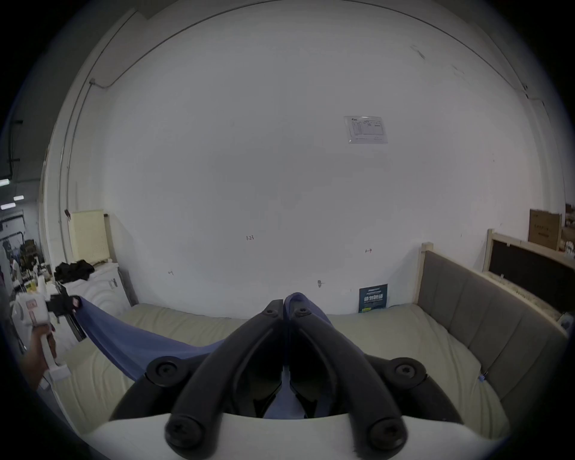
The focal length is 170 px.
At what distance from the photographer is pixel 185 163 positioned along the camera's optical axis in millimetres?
850

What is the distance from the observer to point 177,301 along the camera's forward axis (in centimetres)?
99.7

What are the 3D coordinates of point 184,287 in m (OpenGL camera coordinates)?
(-0.691, -0.382, -0.969)

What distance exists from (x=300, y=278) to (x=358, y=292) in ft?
1.119

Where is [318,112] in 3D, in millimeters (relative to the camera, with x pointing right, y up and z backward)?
(162, 611, -740)

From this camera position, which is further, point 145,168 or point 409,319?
point 145,168

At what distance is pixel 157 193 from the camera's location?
2.949 ft

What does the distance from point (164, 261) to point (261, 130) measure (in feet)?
3.428

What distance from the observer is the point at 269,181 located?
32.37 inches

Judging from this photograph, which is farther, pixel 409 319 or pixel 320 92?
pixel 320 92

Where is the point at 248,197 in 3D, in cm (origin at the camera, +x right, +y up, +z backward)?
(-20.1, 16.9, -84.4)

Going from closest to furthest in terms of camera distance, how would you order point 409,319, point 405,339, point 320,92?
point 405,339, point 409,319, point 320,92

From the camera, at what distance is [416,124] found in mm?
680

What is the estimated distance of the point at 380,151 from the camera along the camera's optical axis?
29.17 inches

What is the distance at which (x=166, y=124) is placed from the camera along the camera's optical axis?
817mm

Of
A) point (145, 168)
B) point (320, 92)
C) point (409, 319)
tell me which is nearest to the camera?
point (409, 319)

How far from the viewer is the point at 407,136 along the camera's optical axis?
0.704 m

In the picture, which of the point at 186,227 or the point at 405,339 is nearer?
the point at 405,339

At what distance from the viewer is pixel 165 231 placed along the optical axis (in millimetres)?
930

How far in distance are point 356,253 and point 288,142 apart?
66.5 cm

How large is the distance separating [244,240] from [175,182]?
0.578 metres

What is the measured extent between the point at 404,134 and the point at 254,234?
1008mm

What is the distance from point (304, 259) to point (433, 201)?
835 millimetres
